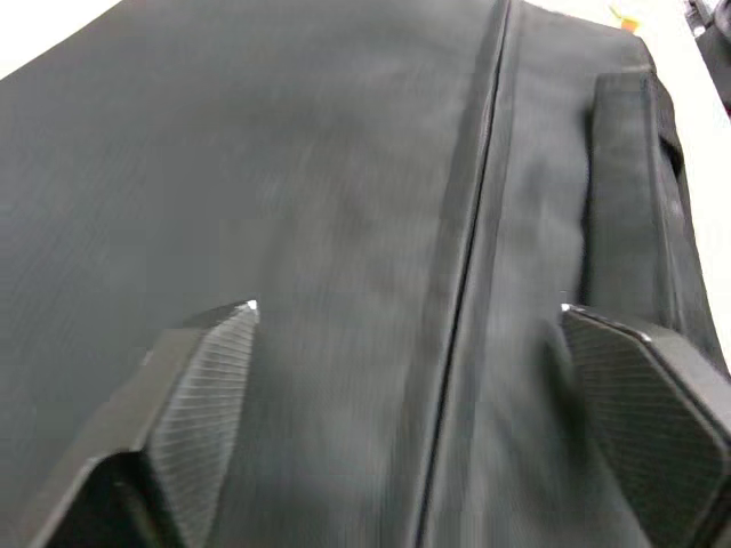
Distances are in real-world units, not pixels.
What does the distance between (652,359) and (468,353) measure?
0.136 ft

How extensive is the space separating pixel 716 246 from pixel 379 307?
16.4cm

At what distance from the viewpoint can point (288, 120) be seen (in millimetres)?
157

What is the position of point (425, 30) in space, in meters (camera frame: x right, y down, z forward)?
(0.029, -0.117, 0.214)

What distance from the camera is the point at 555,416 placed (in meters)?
0.099

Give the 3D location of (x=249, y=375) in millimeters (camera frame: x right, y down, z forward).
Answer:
(-26, 23, 99)

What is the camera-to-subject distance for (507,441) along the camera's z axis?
0.095 meters

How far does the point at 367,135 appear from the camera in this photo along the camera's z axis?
0.156 metres

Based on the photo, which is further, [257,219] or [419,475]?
[257,219]

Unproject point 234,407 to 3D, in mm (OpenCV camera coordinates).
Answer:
(-23, 24, 79)

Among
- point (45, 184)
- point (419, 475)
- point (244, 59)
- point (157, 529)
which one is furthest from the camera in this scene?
point (244, 59)

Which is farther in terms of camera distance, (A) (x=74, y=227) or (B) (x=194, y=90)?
(B) (x=194, y=90)

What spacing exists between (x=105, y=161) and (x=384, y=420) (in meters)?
0.106

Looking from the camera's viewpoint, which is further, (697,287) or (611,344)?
(697,287)

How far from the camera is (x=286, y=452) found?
0.285 ft

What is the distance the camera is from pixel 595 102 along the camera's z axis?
17.0cm

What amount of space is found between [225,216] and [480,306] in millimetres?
71

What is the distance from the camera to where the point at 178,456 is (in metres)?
0.062

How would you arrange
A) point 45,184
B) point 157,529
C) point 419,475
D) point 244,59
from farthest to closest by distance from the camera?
point 244,59, point 45,184, point 419,475, point 157,529

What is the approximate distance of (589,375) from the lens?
87 mm

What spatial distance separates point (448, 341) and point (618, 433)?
1.55 inches

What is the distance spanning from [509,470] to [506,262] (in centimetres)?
5.7

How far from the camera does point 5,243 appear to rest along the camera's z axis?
0.349 feet
